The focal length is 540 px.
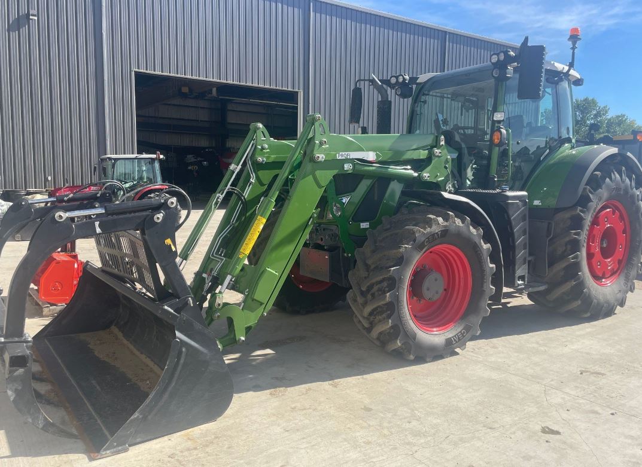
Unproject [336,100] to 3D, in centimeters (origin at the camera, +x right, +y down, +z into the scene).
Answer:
(55, -474, 1922)

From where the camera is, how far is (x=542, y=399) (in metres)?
3.68

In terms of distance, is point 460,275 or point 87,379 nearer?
point 87,379

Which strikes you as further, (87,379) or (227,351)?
(227,351)

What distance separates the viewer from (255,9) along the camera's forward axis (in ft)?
56.4

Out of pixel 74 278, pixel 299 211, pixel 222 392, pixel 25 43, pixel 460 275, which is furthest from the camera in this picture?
pixel 25 43

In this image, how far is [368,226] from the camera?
15.1ft

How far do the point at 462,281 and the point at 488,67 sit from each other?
2.17 metres

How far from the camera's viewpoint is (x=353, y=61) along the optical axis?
19031 millimetres

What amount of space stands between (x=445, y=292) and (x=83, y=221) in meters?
2.99

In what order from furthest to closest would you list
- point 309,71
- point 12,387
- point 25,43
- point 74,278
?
point 309,71 > point 25,43 > point 74,278 > point 12,387

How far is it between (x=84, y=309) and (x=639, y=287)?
22.5 ft

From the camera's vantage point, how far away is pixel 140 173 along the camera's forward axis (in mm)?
14367

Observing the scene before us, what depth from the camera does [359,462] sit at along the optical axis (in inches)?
113

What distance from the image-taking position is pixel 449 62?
21.0 meters

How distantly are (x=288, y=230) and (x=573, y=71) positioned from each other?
3.94 m

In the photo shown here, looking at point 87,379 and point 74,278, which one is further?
point 74,278

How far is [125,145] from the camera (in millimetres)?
16094

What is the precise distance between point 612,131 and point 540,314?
4622 cm

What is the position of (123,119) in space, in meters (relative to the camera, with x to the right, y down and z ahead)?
(-5.83, -3.37, 15.98)

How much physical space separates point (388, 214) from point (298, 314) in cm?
167

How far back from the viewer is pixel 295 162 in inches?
161

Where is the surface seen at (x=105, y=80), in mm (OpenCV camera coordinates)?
(-6139, -4365, 15422)
